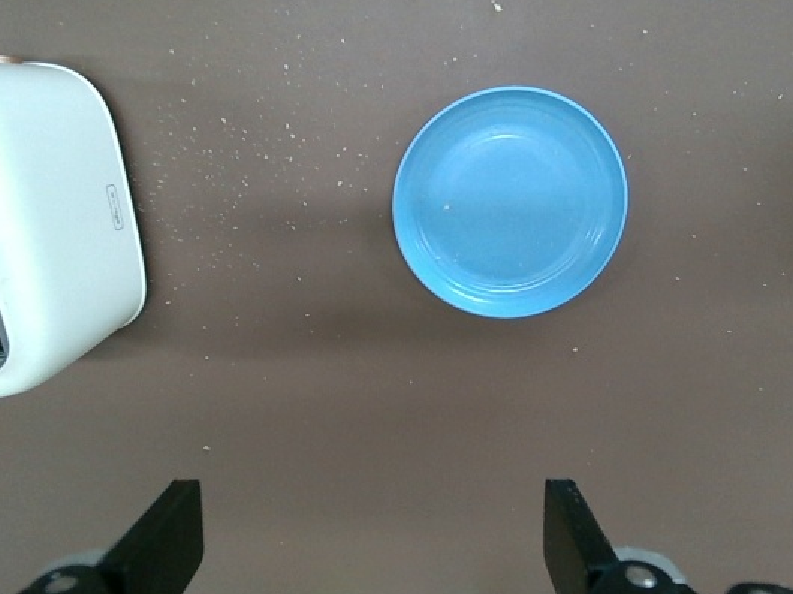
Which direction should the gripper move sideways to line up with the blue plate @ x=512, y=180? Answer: right
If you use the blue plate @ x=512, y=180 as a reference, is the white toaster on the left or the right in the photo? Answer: left
